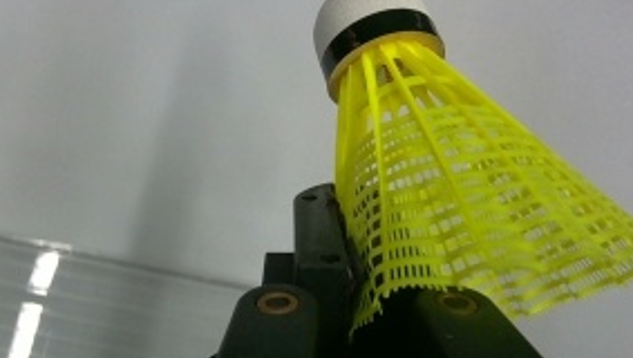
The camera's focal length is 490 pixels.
1. For the point at (63, 184) and the point at (358, 45), whose distance to the camera is larger?
A) the point at (358, 45)
B) the point at (63, 184)
B) the point at (63, 184)
2. For the point at (486, 88) and the point at (381, 305), whose distance to the camera is larger?
A) the point at (486, 88)
B) the point at (381, 305)
A) the point at (486, 88)
3. For the point at (379, 285) and the point at (135, 124), whose distance to the camera is larger?
A) the point at (135, 124)
B) the point at (379, 285)
A) the point at (135, 124)
4. Tell me how far into the scene the point at (229, 27) sits, measured from the camera.
A) 27.1cm
B) 54.4cm
A) 27.1cm
5. Give an estimate of the distance between the point at (358, 45) and the point at (381, 305).
A) 1.9cm
B) 7.8cm
C) 3.0cm
D) 4.9cm
D) 4.9cm
